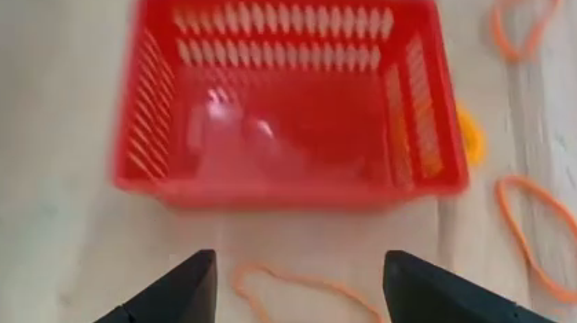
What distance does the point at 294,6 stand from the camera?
23.7 cm

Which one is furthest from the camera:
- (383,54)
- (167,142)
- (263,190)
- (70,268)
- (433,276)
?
(383,54)

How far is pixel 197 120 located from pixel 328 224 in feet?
0.307

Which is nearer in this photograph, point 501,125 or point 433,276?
point 433,276

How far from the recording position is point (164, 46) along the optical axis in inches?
9.47

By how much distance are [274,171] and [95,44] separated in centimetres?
13.7

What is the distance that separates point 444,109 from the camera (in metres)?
0.207

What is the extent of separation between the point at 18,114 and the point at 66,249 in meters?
0.087

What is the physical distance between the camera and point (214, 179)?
238 millimetres

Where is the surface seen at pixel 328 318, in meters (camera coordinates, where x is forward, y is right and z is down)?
(0.215, 0.019, 0.077)

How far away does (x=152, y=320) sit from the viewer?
0.218 ft

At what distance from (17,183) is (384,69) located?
213 millimetres

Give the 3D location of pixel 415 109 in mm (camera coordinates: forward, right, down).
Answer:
(231, 63, -26)

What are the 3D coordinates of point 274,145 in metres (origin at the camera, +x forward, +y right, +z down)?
(0.250, -0.008, -0.009)

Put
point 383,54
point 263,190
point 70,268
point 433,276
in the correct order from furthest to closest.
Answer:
1. point 383,54
2. point 70,268
3. point 263,190
4. point 433,276

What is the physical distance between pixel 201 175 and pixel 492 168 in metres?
0.164

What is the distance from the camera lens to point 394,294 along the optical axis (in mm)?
100

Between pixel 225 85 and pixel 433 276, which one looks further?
pixel 225 85

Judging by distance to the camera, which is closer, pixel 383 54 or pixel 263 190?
pixel 263 190

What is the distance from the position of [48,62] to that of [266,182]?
150 millimetres

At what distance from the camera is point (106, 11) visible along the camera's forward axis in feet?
0.921

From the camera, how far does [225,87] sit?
0.862ft

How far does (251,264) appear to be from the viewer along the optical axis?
0.222 m
